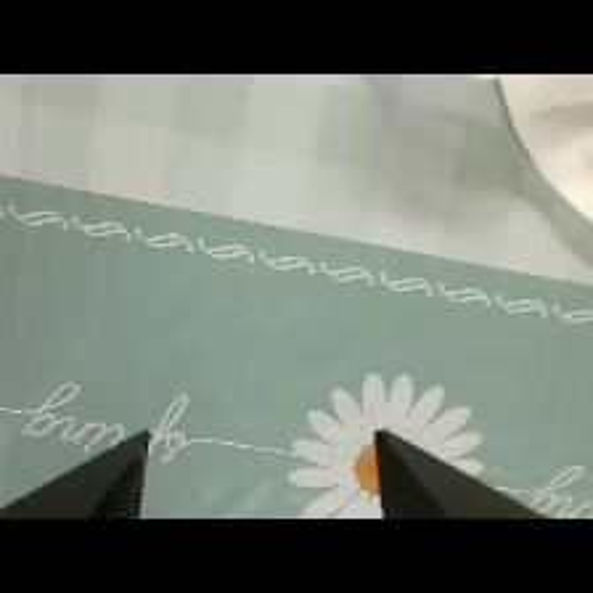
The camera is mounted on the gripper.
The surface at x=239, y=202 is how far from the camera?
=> Along the camera's viewing axis, the surface at x=239, y=202 is 34.9 centimeters out.
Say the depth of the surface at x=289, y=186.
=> The distance between the lens and the surface at x=289, y=186 is 34.9 centimeters.
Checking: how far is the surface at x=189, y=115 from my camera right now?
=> The camera sees the surface at x=189, y=115 at a depth of 34.0 centimeters.
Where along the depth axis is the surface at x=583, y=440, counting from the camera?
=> The surface at x=583, y=440 appears at a camera distance of 38.3 centimeters.
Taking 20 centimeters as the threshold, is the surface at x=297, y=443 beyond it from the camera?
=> Yes.
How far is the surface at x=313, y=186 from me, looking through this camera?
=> Measured from the camera, the surface at x=313, y=186 is 35.0 centimeters away.
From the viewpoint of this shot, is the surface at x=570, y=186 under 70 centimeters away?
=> Yes.
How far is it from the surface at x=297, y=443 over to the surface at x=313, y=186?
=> The estimated distance from the surface at x=313, y=186 to the surface at x=297, y=443 is 15.5 centimeters.
